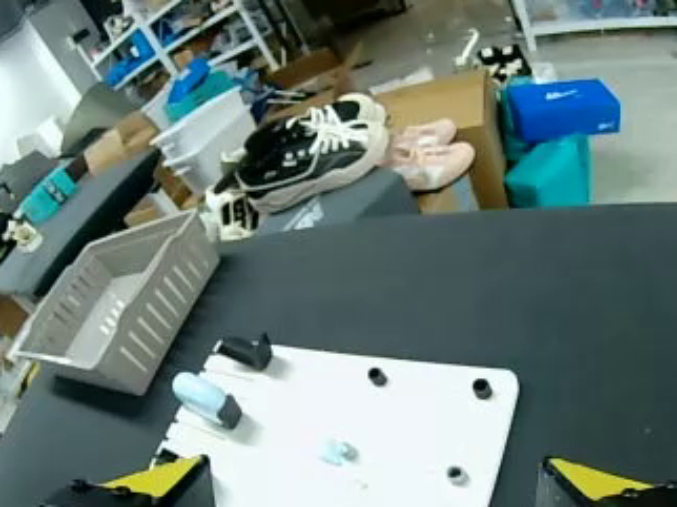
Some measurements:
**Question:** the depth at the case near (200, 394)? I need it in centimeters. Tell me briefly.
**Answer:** It's 32.4 cm away.

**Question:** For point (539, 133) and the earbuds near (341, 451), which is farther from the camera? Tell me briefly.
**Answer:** Point (539, 133), it's more distant.

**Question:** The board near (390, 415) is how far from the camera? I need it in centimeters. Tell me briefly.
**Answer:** About 29.2 cm.

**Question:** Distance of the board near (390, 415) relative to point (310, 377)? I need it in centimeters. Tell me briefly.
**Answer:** About 8.5 cm.

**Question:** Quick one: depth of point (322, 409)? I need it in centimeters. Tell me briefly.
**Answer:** Estimated at 32.2 cm.

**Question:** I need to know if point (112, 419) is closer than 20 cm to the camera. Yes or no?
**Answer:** No.

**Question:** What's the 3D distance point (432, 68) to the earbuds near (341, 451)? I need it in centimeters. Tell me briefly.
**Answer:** Looks like 305.0 cm.

